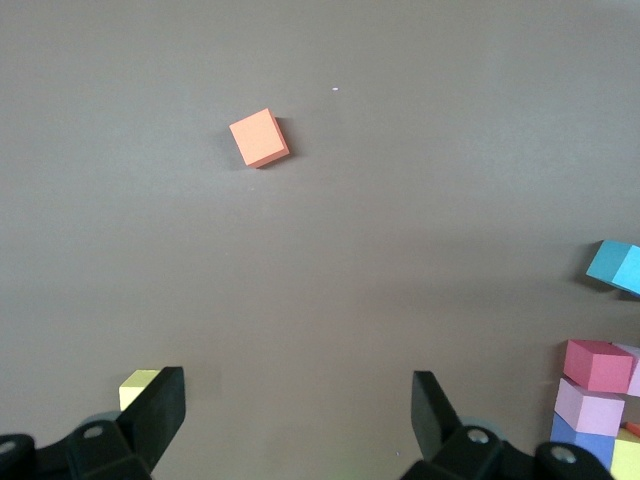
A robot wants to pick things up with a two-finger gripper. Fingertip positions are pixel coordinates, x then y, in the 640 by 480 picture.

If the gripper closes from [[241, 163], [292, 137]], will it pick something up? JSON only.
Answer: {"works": true}

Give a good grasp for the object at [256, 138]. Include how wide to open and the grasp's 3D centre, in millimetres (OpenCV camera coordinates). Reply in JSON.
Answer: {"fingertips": [[237, 151], [287, 128]], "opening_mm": 81, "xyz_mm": [-89, -152, 566]}

